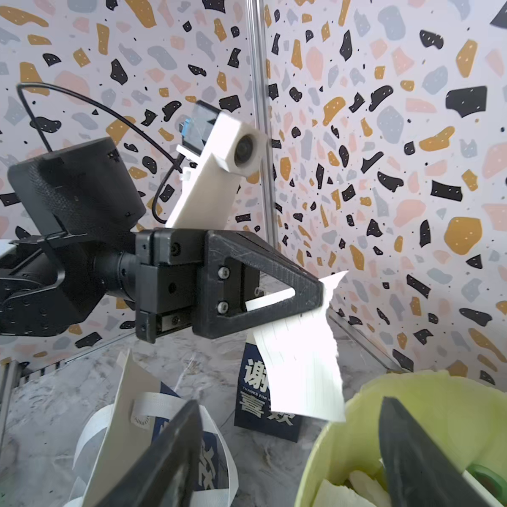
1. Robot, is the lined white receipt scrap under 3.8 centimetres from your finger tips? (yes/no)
No
